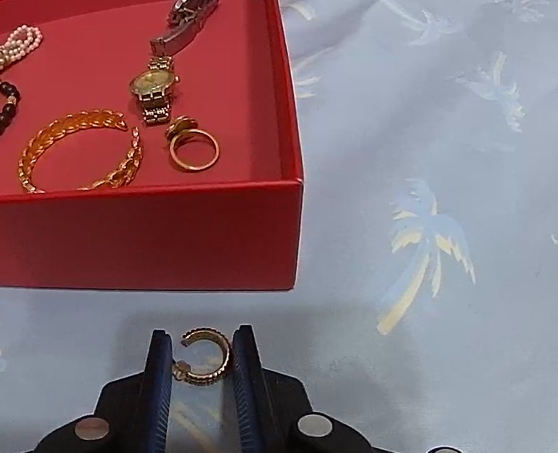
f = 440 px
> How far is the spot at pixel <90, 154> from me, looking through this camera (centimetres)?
17.9 centimetres
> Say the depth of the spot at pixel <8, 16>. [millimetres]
265 millimetres
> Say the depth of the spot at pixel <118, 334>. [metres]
0.127 metres
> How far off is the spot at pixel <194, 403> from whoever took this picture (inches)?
4.5 inches
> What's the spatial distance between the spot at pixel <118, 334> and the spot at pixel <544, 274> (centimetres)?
15.2 centimetres
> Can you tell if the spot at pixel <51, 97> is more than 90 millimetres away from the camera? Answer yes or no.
Yes
